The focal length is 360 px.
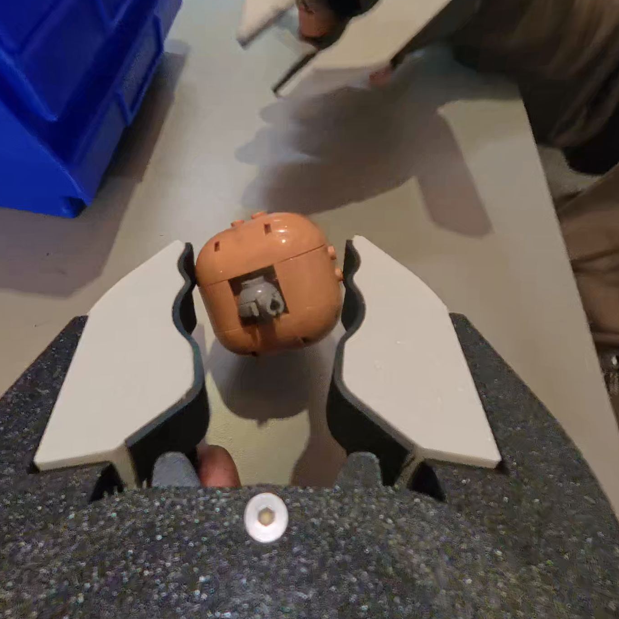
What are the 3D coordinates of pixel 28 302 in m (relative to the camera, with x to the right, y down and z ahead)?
(-0.142, -0.004, 0.169)

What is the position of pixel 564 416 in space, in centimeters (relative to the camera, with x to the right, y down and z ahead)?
(12.9, 5.2, 21.2)

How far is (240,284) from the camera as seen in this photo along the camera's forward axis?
11.4 centimetres

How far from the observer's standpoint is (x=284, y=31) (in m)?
0.299

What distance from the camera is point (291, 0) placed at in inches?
5.24

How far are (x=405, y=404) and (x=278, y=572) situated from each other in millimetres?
37

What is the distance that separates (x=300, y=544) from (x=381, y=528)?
1.1 cm

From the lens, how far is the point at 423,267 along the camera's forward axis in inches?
9.06

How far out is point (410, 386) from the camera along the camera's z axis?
7.8 cm

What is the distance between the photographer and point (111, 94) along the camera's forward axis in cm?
16.6

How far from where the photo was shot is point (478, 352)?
86mm

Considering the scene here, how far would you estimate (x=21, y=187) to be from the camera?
16.1 centimetres

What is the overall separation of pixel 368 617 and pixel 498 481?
3.0cm

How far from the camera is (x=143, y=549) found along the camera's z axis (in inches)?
1.90

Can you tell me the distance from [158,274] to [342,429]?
6.5 cm

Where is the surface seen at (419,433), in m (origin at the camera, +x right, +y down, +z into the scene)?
(0.019, 0.021, 0.070)

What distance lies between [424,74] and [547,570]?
359mm
